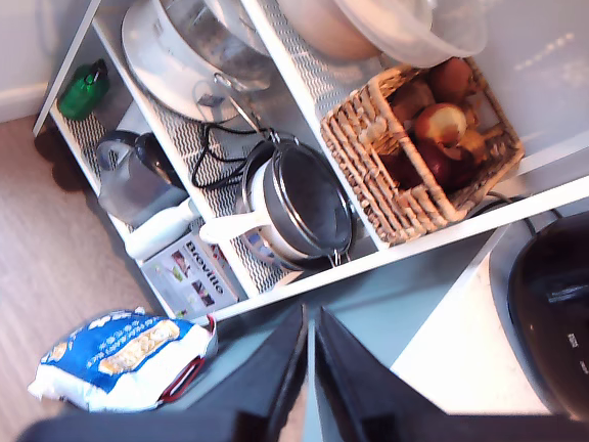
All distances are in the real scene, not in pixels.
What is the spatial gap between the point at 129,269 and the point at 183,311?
264 mm

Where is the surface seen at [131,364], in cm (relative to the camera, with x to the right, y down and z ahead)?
(-31.6, 27.9, 91.4)

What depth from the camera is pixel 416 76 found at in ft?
2.225

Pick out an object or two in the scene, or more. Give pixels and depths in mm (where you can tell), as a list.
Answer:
- blue bag (123, 357): 929 mm
- counter (461, 351): 486 mm
- lid (419, 24)

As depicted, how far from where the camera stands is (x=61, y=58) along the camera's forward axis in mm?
1041

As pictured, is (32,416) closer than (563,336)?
No

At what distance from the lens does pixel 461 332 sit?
498 mm

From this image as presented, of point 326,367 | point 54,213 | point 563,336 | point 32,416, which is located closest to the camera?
point 326,367

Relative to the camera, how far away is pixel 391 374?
3.57 inches

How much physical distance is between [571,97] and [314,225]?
1.394ft

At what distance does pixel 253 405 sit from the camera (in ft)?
0.262

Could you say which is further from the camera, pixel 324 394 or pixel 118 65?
pixel 118 65

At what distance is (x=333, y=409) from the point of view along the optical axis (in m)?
0.095

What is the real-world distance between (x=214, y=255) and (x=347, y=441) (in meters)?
0.855

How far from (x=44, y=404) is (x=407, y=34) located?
103.6cm

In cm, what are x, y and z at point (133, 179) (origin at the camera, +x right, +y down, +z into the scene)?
(-32.9, -8.5, 96.0)

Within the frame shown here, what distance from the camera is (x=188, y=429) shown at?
55 millimetres

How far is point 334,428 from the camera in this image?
96 millimetres
